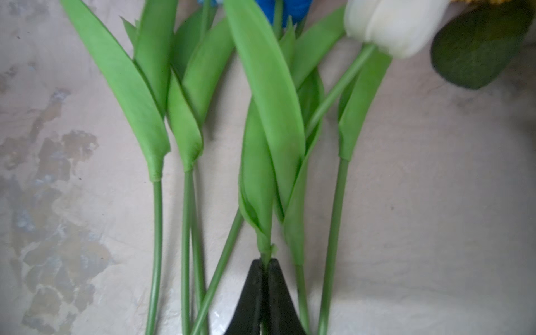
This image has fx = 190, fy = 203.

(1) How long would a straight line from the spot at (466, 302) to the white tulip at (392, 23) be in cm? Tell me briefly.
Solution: roughly 13 cm
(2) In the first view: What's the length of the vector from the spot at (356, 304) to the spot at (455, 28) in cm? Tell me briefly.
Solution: Best guess: 15 cm.
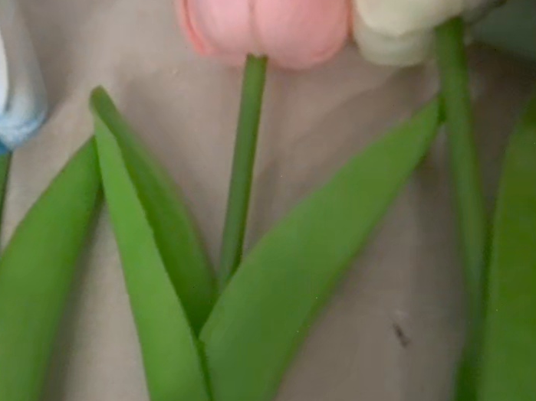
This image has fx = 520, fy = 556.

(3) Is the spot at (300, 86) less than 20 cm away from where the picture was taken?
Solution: yes
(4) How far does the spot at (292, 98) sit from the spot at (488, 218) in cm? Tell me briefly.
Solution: Around 5 cm, point to point.
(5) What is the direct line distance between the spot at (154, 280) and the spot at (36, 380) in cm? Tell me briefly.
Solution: Around 3 cm.
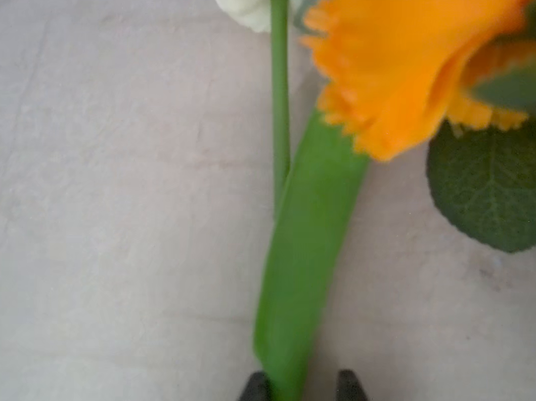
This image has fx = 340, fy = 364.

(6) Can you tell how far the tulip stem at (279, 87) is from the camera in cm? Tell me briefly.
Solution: Around 10 cm.
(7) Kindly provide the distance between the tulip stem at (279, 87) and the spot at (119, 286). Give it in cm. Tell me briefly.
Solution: Straight line: 7 cm.
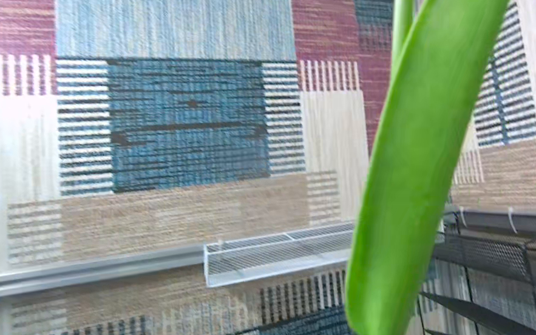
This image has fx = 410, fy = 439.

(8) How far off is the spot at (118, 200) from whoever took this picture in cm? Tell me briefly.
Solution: Roughly 78 cm.
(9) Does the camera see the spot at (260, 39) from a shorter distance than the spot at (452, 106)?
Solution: no
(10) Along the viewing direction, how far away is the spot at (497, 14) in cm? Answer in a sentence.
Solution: It's roughly 7 cm from the lens.
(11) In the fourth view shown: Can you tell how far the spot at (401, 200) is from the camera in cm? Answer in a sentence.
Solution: Its depth is about 8 cm.
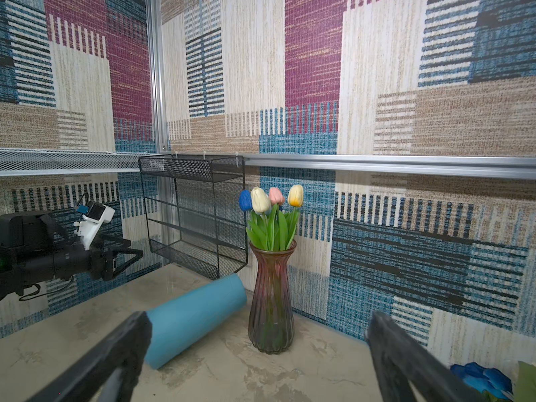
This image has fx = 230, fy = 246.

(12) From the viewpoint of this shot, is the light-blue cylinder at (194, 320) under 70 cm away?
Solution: yes
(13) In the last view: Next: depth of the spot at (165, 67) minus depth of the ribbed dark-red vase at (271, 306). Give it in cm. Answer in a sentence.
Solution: The gap is 30 cm.
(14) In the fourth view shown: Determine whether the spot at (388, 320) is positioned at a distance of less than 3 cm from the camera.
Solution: no
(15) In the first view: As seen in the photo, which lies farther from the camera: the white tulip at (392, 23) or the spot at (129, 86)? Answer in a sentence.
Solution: The spot at (129, 86) is the more distant one.
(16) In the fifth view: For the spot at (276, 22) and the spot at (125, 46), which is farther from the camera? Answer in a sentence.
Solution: The spot at (125, 46) is deeper.
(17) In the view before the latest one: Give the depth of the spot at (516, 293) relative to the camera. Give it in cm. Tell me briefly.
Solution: 67 cm, roughly.
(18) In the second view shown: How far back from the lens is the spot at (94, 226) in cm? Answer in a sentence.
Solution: Its depth is about 13 cm.
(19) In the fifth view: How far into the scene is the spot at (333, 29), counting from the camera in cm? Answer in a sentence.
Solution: The camera is 48 cm from the spot at (333, 29).
